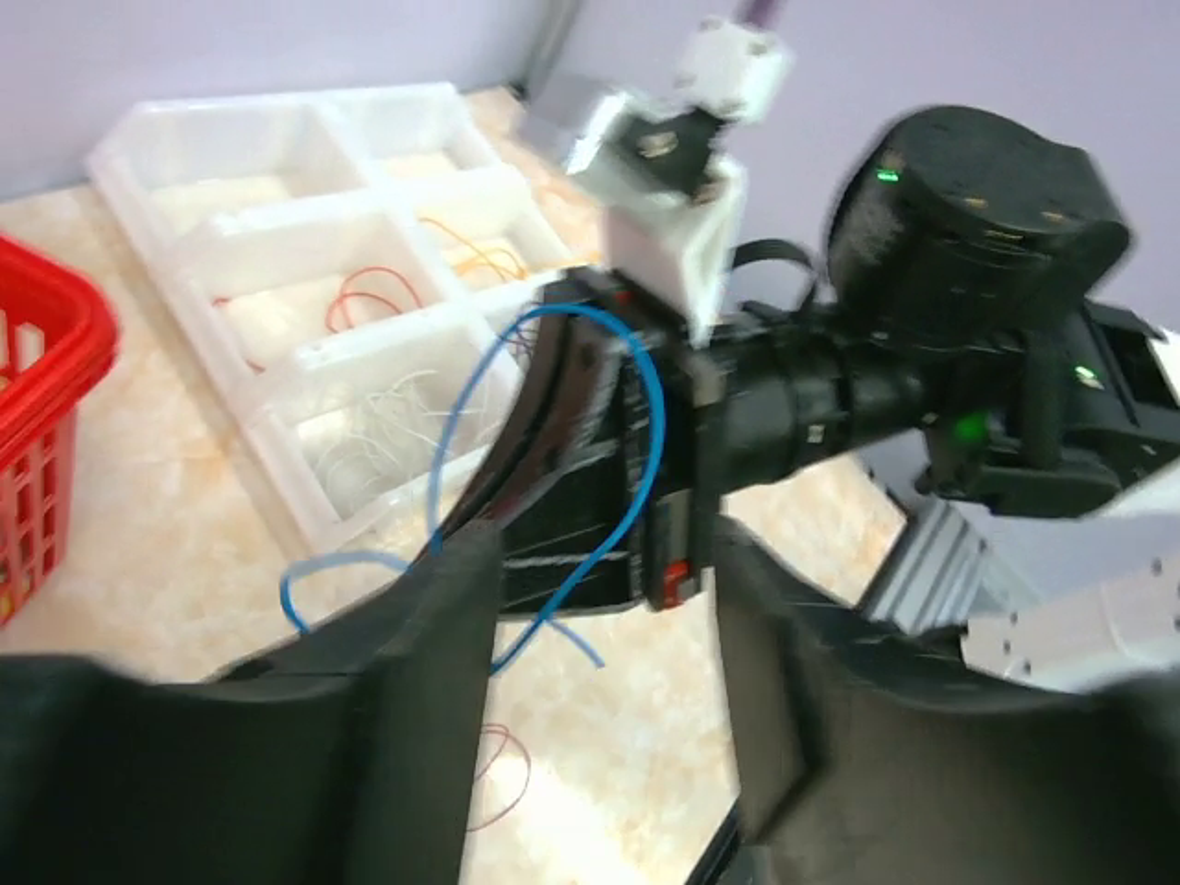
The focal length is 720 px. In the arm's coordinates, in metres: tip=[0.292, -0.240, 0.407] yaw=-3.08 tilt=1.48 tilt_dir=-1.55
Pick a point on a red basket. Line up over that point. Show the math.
Red basket: at (59, 332)
Going straight down, the gripper lands at: (340, 799)
Offset right in the image: about -0.167 m
Offset up in the image: about 0.126 m
Image right, in the arm's axes = (cos(yaw), sin(yaw)) = (cos(-3.08), sin(-3.08)) = (-0.998, -0.062)
Image up, in the arm's axes = (-sin(yaw), cos(yaw)) = (0.062, -0.998)
Move = offset right * image right + offset up * image up = -0.167 * (-0.998, -0.062) + 0.126 * (0.062, -0.998) = (0.174, -0.115) m
Target = tip + move = (0.292, -0.240) + (0.174, -0.115) = (0.466, -0.355) m
Length of the move = sqrt(0.174^2 + (-0.115)^2) = 0.209 m
Lined up before moving (within 0.02 m)? 0.209 >= 0.02, so no
